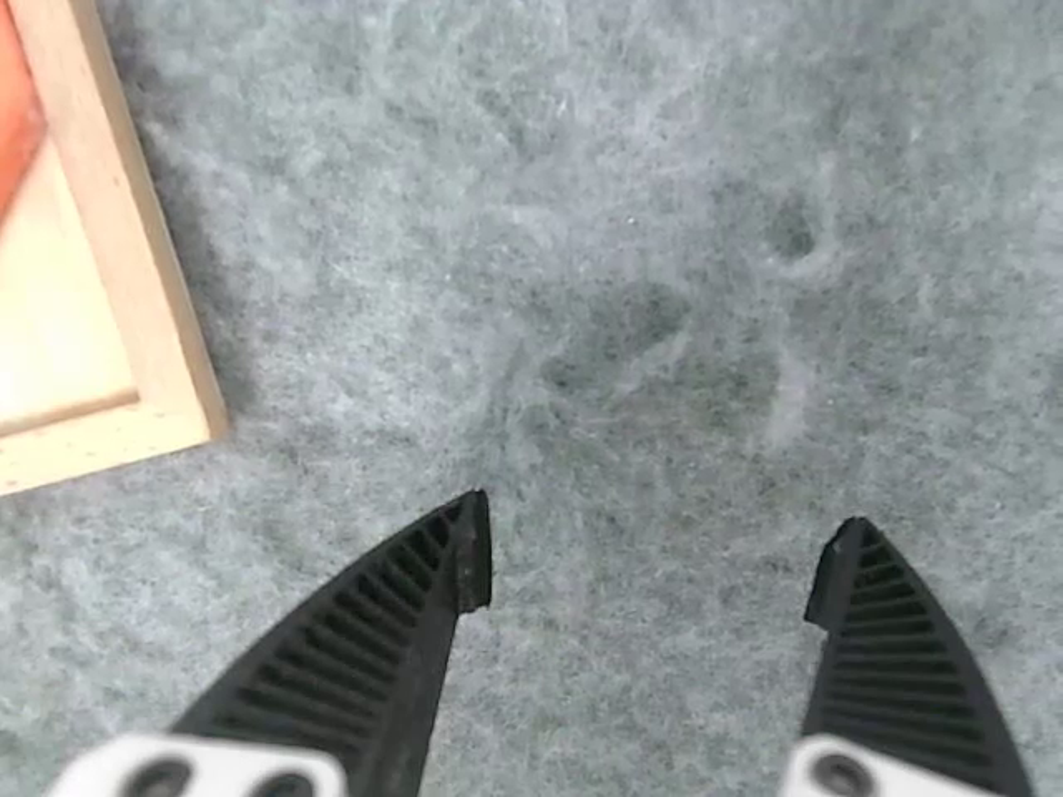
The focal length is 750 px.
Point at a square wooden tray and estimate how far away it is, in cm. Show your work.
Location: (108, 386)
Edge pixels: (112, 60), (112, 465)
Apparent size = 465 − 60 = 405 px
True size ≈ 6.9 cm
Distance = focal length × true size ÷ apparent size = 750 × 6.9 ÷ 405 = 12.8 cm
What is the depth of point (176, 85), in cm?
13.1
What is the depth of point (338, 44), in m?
0.131
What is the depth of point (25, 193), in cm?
13.1
